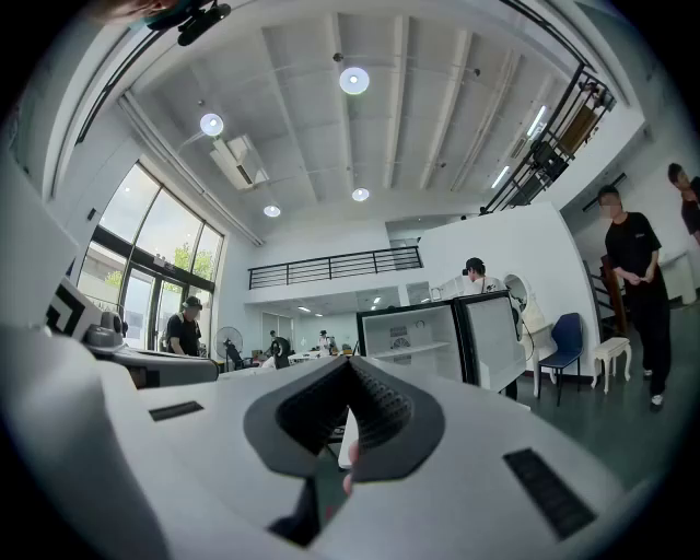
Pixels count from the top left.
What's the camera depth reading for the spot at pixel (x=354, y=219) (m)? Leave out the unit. 5.56
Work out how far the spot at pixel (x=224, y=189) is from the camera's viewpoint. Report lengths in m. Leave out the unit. 3.89
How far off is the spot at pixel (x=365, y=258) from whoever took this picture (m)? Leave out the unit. 5.12
